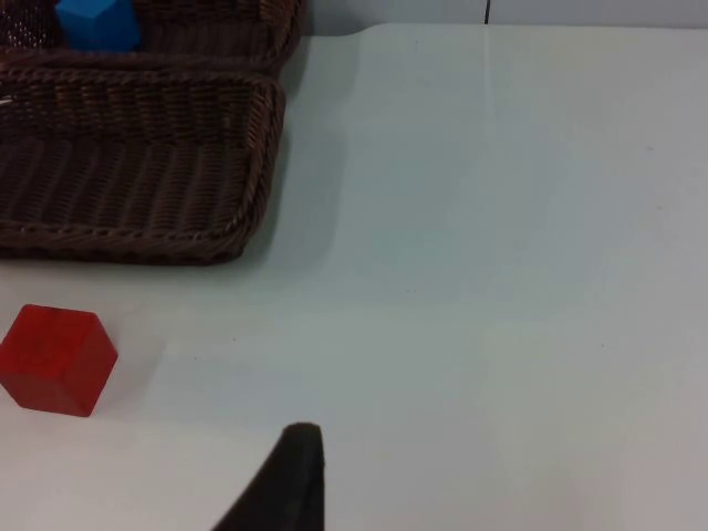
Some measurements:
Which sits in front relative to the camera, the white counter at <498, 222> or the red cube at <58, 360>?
Going with the red cube.
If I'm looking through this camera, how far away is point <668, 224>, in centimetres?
53 centimetres or so.
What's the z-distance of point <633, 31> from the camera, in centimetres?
I'd estimate 70 centimetres.
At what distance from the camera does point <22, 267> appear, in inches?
About 20 inches.
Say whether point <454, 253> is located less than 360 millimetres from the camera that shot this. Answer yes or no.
no
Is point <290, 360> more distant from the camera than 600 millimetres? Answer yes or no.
no
